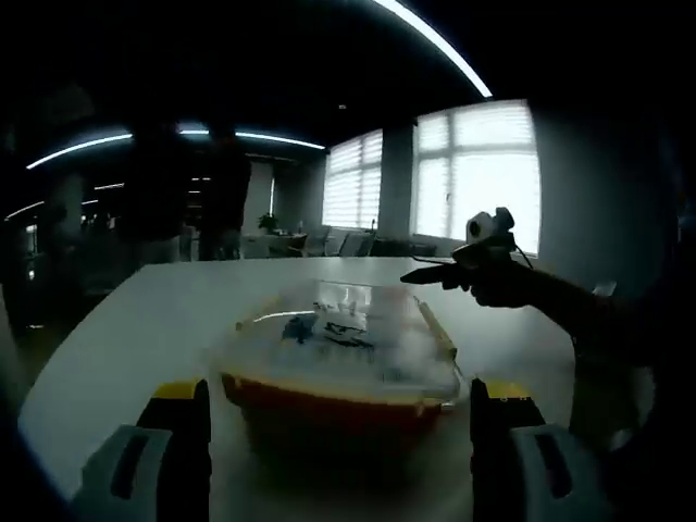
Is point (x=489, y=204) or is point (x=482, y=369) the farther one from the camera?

When point (x=489, y=204) and point (x=482, y=369) are compared by camera distance, the farther is point (x=489, y=204).

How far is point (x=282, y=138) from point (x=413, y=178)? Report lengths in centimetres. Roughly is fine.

The straight-line distance between point (x=282, y=138) and point (x=413, y=178) is 285cm.

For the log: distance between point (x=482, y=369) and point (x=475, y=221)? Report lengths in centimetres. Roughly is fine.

The straight-line distance between point (x=482, y=369) and point (x=475, y=221) is 23cm.

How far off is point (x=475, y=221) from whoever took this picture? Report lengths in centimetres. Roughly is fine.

The camera is separated from point (x=475, y=221) by 32cm.

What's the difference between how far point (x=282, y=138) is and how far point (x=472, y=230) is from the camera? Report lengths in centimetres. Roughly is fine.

Relative to the camera, point (x=282, y=138) is deeper than point (x=472, y=230) by 365cm.

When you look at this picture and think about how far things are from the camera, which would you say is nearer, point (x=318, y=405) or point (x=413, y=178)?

Comparing point (x=318, y=405) and point (x=413, y=178), the smaller distance from the camera belongs to point (x=318, y=405).

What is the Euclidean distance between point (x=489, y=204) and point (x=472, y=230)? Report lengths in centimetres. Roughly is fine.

A straight line from point (x=489, y=204) to point (x=472, y=230) would be 237cm long.

